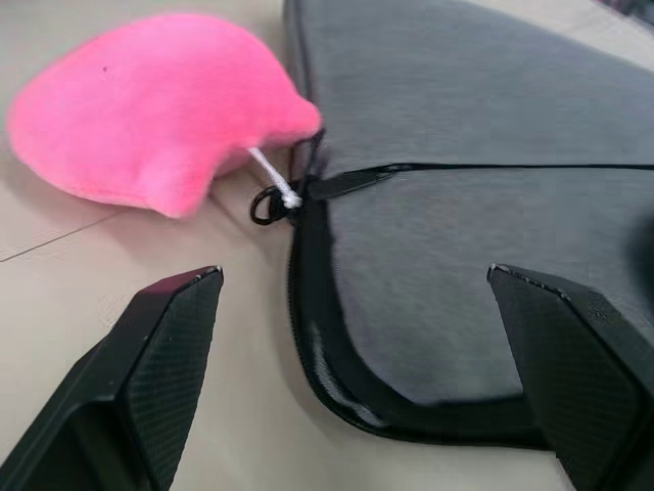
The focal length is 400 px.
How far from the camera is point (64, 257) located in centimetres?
15.8

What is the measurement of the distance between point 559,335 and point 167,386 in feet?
0.228

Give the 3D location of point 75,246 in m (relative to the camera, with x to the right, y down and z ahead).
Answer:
(-0.102, 0.001, 0.160)

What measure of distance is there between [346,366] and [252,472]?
44 mm

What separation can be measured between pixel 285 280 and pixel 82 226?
87 millimetres

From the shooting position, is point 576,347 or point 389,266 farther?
point 389,266

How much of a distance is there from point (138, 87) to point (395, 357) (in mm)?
147

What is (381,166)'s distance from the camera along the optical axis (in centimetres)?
17.5

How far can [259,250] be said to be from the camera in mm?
172

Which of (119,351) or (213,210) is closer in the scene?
(119,351)

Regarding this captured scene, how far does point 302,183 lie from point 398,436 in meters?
0.104

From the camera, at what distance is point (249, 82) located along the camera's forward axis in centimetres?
17.6

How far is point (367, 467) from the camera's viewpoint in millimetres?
131

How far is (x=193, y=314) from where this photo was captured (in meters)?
0.080

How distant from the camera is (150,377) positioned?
0.062 m

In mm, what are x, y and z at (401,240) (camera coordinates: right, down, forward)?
(29, -2, 157)

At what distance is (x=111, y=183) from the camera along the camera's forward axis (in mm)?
161

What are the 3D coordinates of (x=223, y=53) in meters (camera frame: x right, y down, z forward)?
(-0.046, -0.083, 0.175)

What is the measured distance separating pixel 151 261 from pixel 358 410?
3.91 inches

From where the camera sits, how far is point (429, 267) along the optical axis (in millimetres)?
151

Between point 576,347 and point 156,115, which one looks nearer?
point 576,347
